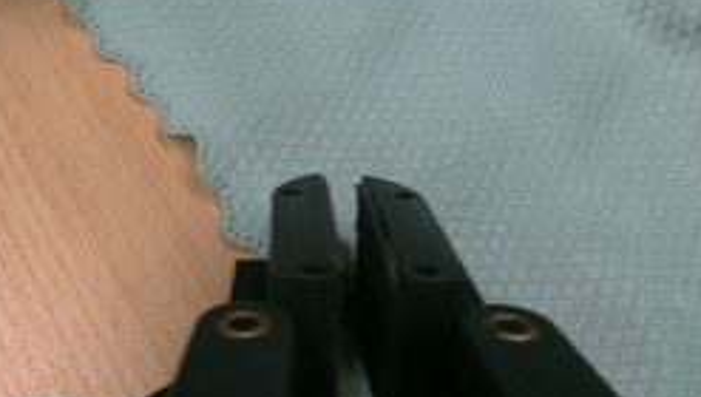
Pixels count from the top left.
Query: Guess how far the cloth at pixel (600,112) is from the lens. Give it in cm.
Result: 13.5 centimeters
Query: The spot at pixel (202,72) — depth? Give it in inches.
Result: 5.3 inches
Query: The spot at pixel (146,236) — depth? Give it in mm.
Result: 114 millimeters
